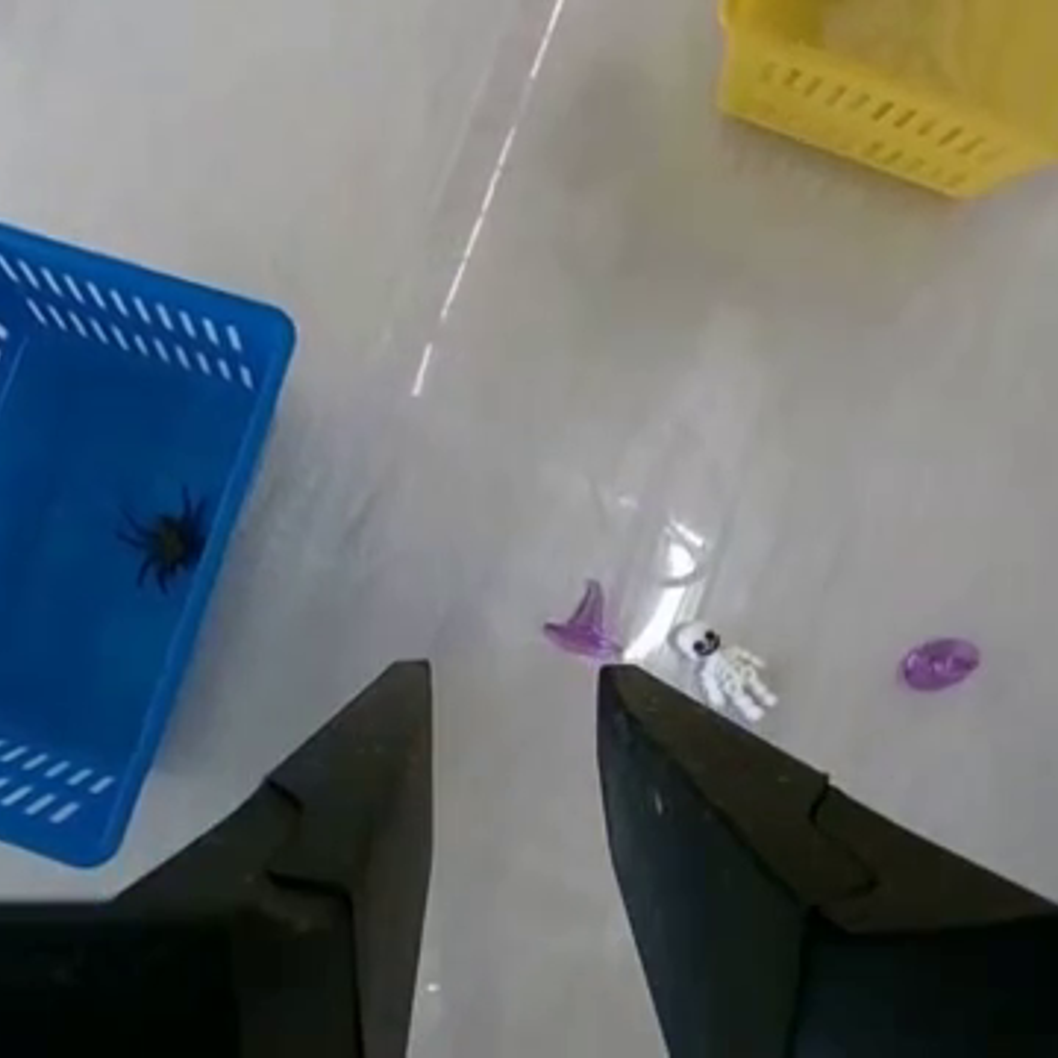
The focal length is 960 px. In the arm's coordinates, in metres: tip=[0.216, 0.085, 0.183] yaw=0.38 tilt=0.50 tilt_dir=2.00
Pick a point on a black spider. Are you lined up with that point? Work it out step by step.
Black spider: at (168, 539)
Going straight down, the gripper lands at: (483, 694)
Offset right in the image ~ -0.099 m
Offset up in the image ~ 0.049 m
Image right, in the arm's axes = (cos(yaw), sin(yaw)) = (cos(0.38), sin(0.38)) = (0.929, 0.371)
Image up, in the arm's axes = (-sin(yaw), cos(yaw)) = (-0.371, 0.929)
Move = offset right * image right + offset up * image up = -0.099 * (0.929, 0.371) + 0.049 * (-0.371, 0.929) = (-0.110, 0.009) m
New position = tip + move = (0.216, 0.085) + (-0.110, 0.009) = (0.106, 0.094) m
Distance to move = sqrt((-0.110)**2 + 0.009**2) = 0.110 m
Lined up (within 0.02 m)? 0.110 >= 0.02, so no
